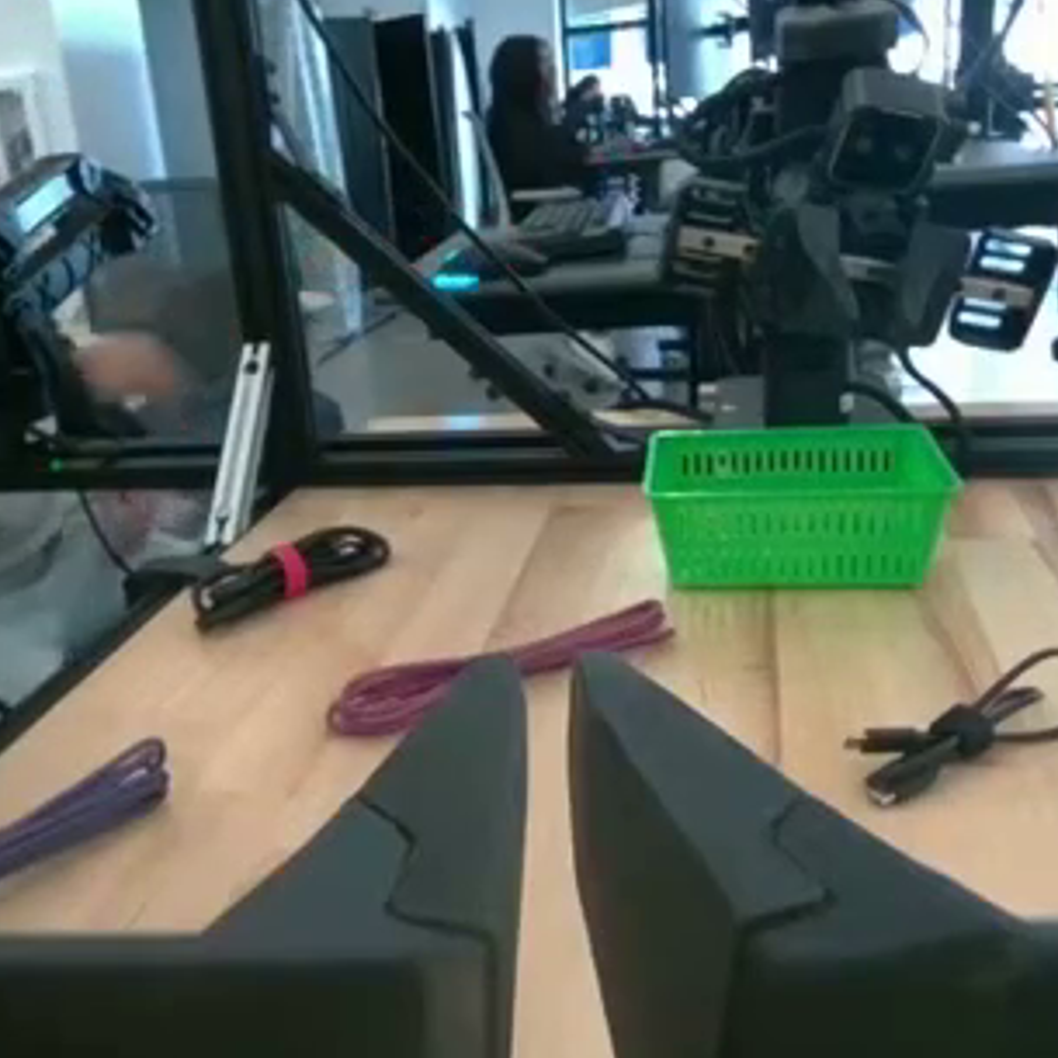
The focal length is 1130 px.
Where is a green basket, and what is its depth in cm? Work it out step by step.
Location: (785, 504)
Opposite edges: (653, 506), (948, 506)
Apparent size = 948 - 653 = 295 px
Physical size ~ 13.9 cm
Distance = focal length * physical size / apparent size = 1130 * 13.9 / 295 = 53.2 cm
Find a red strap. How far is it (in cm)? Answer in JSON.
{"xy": [286, 553], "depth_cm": 63.0}
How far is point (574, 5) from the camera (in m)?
4.579
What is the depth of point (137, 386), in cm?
94.0
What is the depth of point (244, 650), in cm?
57.6
